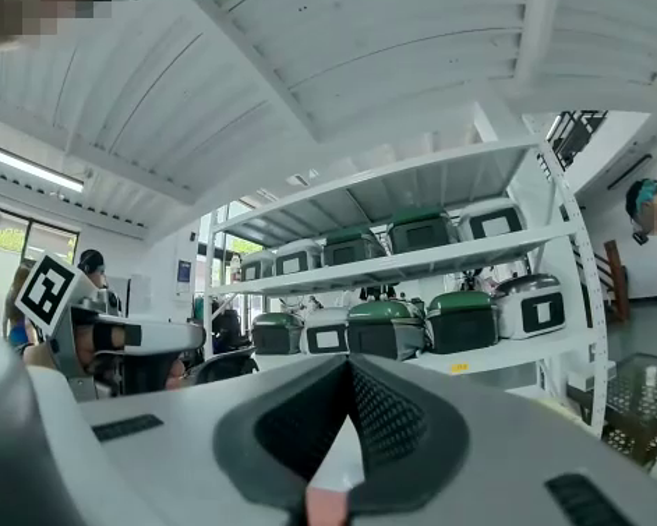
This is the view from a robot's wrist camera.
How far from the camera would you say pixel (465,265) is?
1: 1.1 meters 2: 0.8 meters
1
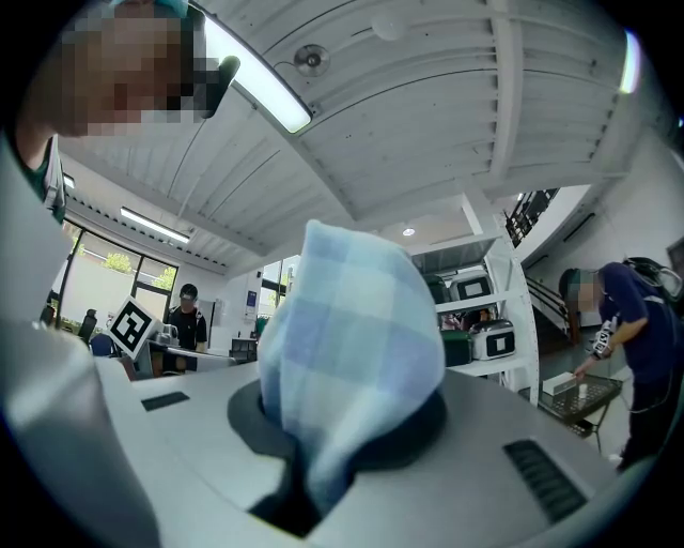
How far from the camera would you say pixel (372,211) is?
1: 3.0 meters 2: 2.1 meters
2
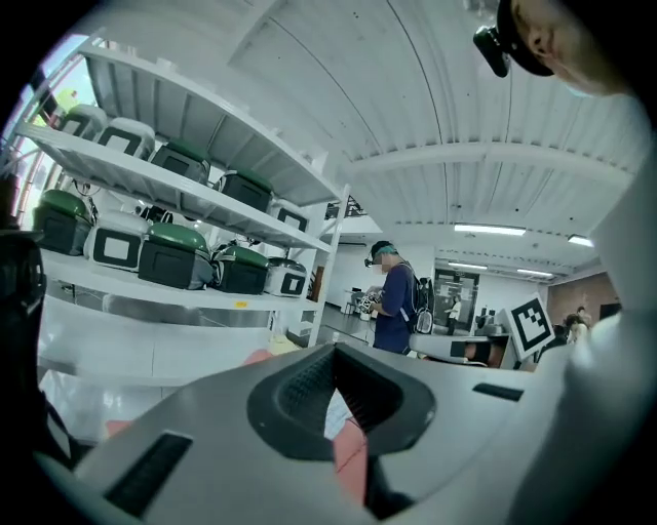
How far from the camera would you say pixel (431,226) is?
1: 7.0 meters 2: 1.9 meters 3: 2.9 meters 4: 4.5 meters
3
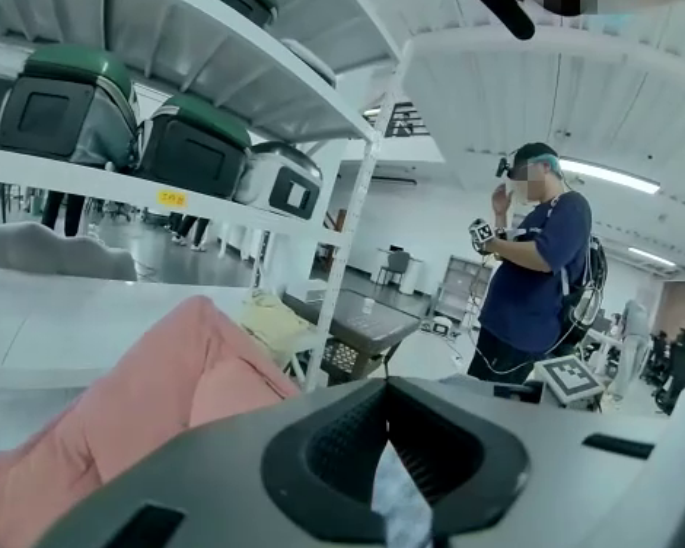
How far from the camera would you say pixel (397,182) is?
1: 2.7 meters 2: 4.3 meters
2
